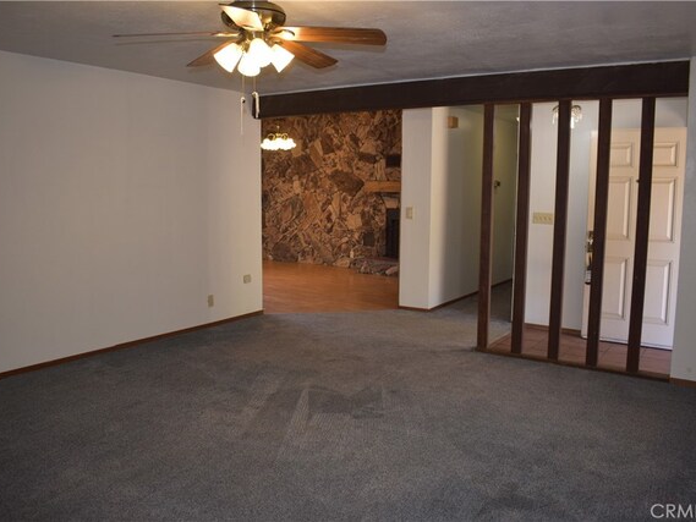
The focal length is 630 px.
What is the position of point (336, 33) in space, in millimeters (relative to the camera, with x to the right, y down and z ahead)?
(-49, -1024, 2846)

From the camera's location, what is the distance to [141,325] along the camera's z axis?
5.43 m

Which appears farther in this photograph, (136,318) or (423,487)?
(136,318)

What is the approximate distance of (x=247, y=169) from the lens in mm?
6400

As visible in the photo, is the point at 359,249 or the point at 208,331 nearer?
the point at 208,331

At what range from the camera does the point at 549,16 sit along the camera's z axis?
10.8 ft

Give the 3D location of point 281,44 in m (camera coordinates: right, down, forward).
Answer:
(-0.32, -1.06, 3.09)

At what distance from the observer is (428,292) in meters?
6.82

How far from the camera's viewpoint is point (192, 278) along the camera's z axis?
19.3 feet

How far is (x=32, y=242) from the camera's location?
15.0ft

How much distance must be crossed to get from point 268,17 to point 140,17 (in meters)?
1.03

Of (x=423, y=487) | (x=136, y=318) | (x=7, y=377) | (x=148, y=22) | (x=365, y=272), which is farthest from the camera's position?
(x=365, y=272)

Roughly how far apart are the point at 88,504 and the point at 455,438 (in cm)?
188

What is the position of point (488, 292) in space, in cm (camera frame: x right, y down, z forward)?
(117, 26, 525)

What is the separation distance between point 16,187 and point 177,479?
260 cm

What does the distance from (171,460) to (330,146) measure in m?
7.55

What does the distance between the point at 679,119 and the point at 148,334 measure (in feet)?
15.8

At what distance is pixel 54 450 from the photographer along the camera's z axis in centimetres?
332

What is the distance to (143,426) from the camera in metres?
3.65

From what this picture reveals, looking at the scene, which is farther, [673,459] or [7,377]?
[7,377]

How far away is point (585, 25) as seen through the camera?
3.45 meters

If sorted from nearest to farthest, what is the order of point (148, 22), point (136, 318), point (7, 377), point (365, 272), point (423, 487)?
1. point (423, 487)
2. point (148, 22)
3. point (7, 377)
4. point (136, 318)
5. point (365, 272)

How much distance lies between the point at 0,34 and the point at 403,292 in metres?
4.50
